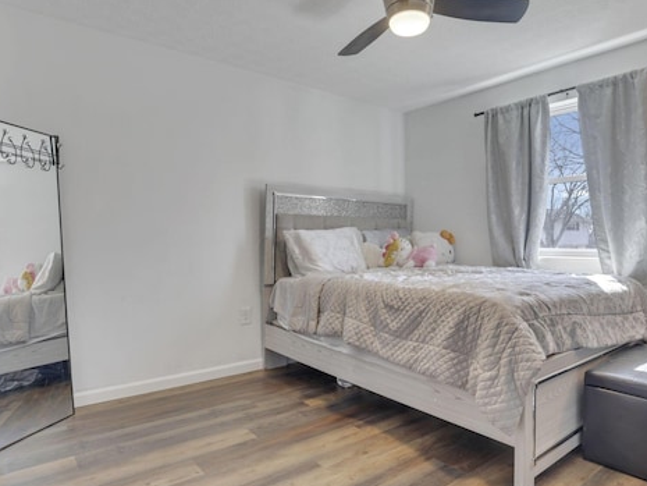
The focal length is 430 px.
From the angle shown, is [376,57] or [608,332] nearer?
[608,332]

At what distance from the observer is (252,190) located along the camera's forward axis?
351cm

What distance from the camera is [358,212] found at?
4031 mm

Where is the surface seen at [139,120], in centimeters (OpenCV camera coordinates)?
(-125, -84, 301)

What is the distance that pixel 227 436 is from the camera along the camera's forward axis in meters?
2.33

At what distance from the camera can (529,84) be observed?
3.48 metres

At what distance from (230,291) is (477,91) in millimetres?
2819

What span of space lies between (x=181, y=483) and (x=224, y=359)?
150 cm

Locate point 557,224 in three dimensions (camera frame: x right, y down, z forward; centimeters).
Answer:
(190, -15, 340)

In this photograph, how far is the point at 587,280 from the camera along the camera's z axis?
2.51 meters

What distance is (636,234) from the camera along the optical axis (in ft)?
9.02

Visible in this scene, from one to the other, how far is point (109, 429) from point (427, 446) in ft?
5.74

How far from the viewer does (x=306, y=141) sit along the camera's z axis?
3.84 meters

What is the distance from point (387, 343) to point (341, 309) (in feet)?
1.60

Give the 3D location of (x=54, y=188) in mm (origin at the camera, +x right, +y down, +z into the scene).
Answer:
(-1612, -326, 2669)

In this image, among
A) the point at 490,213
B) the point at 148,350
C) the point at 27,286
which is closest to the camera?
the point at 27,286

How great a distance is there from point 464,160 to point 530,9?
1.64m

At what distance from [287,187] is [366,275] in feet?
3.64

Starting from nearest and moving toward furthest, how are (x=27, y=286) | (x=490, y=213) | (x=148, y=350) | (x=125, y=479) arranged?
(x=125, y=479), (x=27, y=286), (x=148, y=350), (x=490, y=213)

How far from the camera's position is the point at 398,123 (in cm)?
457

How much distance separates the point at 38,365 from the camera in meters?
2.52

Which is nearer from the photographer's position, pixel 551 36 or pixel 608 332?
pixel 608 332

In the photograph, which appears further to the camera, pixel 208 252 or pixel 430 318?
pixel 208 252
